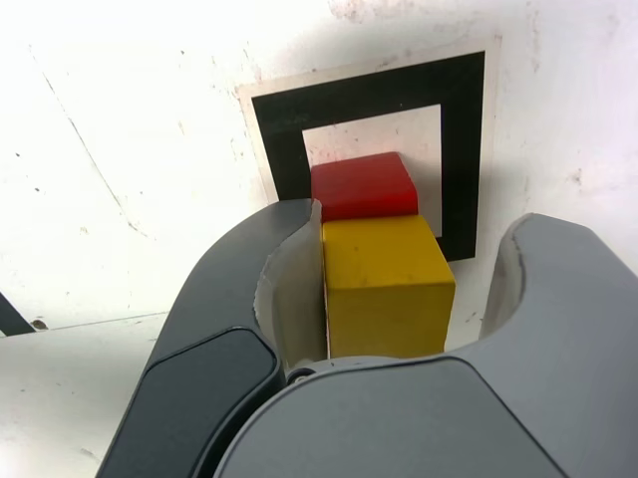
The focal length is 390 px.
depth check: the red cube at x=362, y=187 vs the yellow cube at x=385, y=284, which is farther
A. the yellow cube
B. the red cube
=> B. the red cube
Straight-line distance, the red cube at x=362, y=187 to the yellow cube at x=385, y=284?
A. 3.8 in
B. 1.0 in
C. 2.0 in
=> C. 2.0 in
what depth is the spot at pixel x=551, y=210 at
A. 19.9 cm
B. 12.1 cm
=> A. 19.9 cm
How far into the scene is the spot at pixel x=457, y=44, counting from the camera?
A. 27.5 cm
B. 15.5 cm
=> B. 15.5 cm
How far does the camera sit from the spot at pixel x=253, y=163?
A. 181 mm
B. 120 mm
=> A. 181 mm
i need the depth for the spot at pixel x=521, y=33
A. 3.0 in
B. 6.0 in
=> B. 6.0 in
